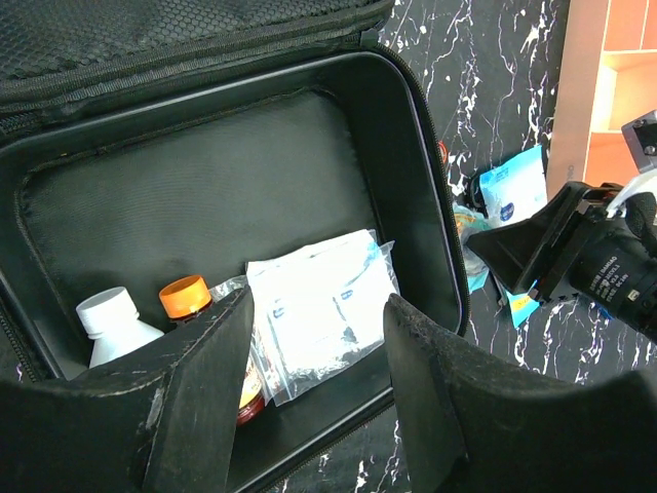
Input: Work out how far the spot at (576, 115) is from the camera's viewpoint. [millimeters] Just the number.
Output: 425
Input: What's the distance between the spot at (585, 239) and the spot at (576, 115)? [millimeters] Just the number.
Output: 213
Input: I need to know: is the spot at (397, 124) nearer the camera than the spot at (108, 52) is?
Output: no
Input: Compute the norm of the vector from the spot at (397, 124) to the spot at (108, 52). [millimeters] Just the number.
Output: 178
Input: How far from the camera would you say the spot at (267, 458) is? [millimeters] Just the number.
Output: 248
